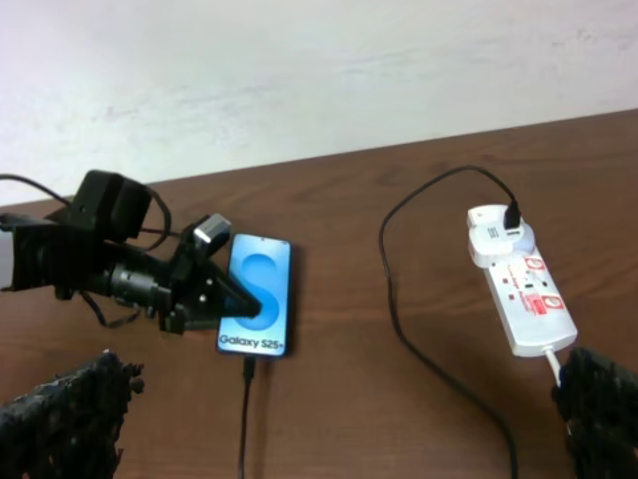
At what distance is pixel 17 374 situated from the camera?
577 mm

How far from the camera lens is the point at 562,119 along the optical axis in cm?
68.5

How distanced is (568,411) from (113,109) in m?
0.752

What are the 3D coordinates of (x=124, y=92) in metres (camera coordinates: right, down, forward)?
(-0.300, -0.227, 0.673)

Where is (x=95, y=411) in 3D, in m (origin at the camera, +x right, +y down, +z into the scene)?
(-0.042, 0.032, 0.082)

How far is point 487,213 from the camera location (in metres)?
0.524

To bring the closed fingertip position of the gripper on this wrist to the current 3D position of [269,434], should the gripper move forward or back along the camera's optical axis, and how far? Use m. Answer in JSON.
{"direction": "forward", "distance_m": 0.345}

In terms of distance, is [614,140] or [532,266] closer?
[532,266]

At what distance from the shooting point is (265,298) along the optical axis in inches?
19.66

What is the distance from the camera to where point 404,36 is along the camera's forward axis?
0.609 metres

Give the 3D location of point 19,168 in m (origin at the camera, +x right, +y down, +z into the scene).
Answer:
(-0.528, -0.125, 0.773)

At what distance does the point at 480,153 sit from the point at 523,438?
434 millimetres

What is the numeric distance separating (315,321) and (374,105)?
0.360m

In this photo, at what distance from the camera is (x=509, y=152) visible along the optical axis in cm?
65.6

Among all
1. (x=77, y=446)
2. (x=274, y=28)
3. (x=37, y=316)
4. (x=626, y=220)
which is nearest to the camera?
(x=77, y=446)

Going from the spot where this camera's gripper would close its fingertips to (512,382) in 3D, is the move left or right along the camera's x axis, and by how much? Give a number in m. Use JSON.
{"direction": "right", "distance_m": 0.186}

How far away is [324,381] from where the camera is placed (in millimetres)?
466

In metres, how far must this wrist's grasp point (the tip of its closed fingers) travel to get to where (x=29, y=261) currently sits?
0.371

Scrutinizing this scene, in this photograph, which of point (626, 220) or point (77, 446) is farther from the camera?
point (626, 220)

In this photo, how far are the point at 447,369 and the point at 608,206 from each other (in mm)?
313

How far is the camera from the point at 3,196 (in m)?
0.819

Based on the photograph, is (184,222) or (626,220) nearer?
(626,220)

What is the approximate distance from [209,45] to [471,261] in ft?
1.547

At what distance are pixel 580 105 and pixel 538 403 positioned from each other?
50.5 cm

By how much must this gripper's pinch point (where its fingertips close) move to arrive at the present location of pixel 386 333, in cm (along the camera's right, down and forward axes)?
(7.3, 7.2, 39.4)

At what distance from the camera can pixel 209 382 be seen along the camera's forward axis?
500mm

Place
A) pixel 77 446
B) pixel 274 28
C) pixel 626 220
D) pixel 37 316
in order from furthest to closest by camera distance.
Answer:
1. pixel 37 316
2. pixel 274 28
3. pixel 626 220
4. pixel 77 446
